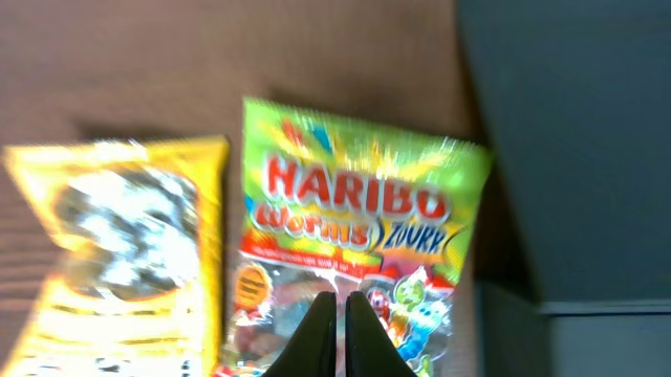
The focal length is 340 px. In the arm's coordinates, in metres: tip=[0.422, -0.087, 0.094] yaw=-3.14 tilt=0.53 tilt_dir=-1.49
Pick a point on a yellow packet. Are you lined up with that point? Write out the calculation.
Yellow packet: pixel (126, 261)
Going straight down, the gripper lands at: (343, 263)
Error right in the image ≈ -0.117 m
Error up in the image ≈ 0.000 m
Image right, in the arm's axes = (cos(yaw), sin(yaw)) = (cos(-3.14), sin(-3.14)) = (-1.000, -0.002)
Image up, in the arm's axes = (-sin(yaw), cos(yaw)) = (0.002, -1.000)
Move = error right × image right + error up × image up = -0.117 × (-1.000, -0.002) + 0.000 × (0.002, -1.000) = (0.117, 0.000) m
Goal = tip + move = (0.422, -0.087) + (0.117, 0.000) = (0.539, -0.087) m
Distance to move = √(0.117² + 0.000²) = 0.117 m
Lined up (within 0.02 m)? 0.117 ≥ 0.02, so no
